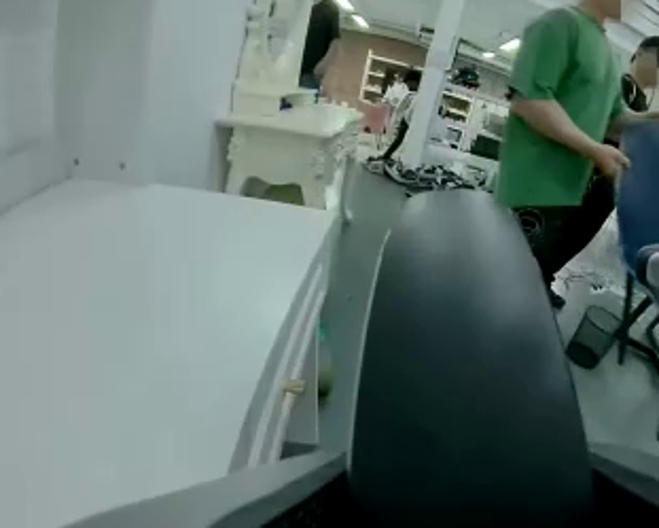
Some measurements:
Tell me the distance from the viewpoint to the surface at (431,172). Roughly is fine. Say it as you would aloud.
Three thousand three hundred forty-two millimetres.
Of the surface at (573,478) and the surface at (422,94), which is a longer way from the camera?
The surface at (422,94).
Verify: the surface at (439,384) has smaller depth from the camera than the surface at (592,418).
Yes.
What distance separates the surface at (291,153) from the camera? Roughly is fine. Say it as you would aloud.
One thousand two hundred thirty-two millimetres.
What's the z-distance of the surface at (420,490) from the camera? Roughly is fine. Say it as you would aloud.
Sixty-seven millimetres.
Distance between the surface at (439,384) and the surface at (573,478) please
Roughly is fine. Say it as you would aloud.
Forty-five millimetres.
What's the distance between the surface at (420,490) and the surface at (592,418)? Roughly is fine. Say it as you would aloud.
One thousand four hundred twenty-three millimetres.
